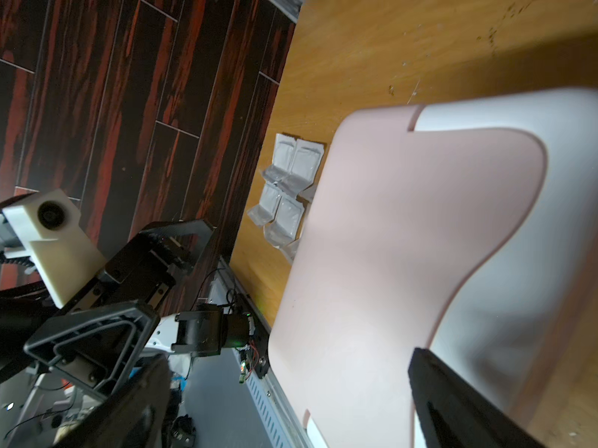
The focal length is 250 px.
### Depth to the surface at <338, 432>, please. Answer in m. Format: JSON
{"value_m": 0.143}

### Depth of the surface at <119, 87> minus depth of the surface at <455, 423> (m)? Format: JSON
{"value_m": 0.481}

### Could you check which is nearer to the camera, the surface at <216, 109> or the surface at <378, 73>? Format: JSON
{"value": "surface at <378, 73>"}

